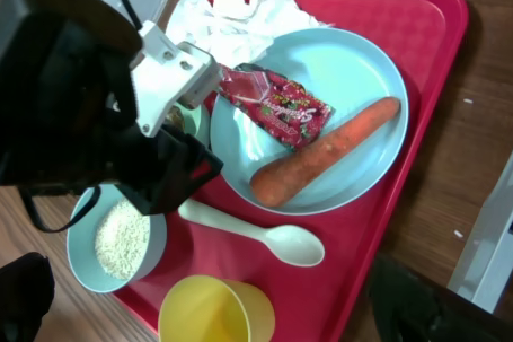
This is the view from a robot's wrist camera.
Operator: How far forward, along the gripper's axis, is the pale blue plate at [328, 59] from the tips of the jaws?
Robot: 28.9 centimetres.
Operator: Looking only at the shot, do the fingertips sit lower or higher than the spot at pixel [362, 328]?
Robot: Higher.
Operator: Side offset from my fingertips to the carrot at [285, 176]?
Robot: Right: 6.4 centimetres.
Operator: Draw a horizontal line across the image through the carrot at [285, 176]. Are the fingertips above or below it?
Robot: Below.
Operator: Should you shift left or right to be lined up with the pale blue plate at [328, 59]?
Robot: Right.
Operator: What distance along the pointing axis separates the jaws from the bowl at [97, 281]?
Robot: 21.8 centimetres.
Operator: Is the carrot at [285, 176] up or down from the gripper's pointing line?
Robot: Down.
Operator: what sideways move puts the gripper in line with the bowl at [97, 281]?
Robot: Left: 12.0 centimetres.
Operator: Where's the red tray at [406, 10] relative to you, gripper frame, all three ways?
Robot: Right: 18.3 centimetres / up: 3.8 centimetres / forward: 28.8 centimetres.
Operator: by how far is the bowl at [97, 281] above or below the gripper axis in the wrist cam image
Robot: Down: 23.0 centimetres.
